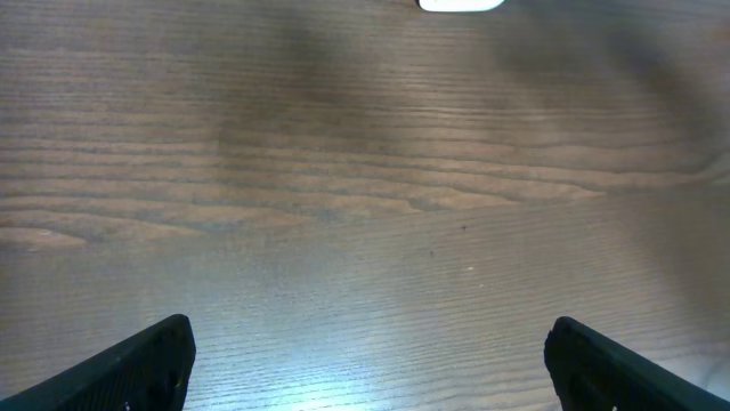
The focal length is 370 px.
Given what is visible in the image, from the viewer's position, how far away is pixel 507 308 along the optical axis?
327mm

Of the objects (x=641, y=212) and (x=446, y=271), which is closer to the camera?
(x=446, y=271)

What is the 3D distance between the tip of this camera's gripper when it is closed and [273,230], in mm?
207

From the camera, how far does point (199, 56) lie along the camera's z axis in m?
0.291

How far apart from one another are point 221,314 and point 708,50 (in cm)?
58.5

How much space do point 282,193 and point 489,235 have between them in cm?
18.5

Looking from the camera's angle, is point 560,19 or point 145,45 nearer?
point 145,45

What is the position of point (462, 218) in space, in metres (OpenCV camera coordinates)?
(0.083, 0.010, 0.327)

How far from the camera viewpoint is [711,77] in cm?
42.0

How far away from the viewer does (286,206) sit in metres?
0.293

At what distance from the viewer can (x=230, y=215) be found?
282mm

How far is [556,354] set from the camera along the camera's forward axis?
0.303 feet

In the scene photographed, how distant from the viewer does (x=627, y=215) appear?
1.215 ft

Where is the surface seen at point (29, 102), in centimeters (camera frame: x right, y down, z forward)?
(-24.0, -7.4, 25.9)

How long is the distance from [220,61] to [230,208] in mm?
119

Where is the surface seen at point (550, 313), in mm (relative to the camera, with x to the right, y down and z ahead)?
(166, 98, 337)

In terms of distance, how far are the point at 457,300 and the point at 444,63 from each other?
214 mm

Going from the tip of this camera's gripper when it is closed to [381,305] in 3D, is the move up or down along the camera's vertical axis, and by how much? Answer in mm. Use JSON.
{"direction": "down", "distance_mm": 46}

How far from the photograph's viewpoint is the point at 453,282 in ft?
1.044

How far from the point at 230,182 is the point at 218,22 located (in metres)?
0.132

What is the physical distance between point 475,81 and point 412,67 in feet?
0.205

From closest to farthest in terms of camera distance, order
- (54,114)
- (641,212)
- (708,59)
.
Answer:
(54,114)
(641,212)
(708,59)

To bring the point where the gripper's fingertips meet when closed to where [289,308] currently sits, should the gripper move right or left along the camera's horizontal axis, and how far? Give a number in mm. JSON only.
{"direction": "left", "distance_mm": 60}

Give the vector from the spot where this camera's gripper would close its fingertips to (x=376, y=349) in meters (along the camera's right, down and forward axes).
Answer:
(0.007, 0.081, 0.202)

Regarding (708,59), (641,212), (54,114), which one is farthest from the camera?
(708,59)

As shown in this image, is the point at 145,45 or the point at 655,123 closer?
the point at 145,45

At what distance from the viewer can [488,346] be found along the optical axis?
31.9cm
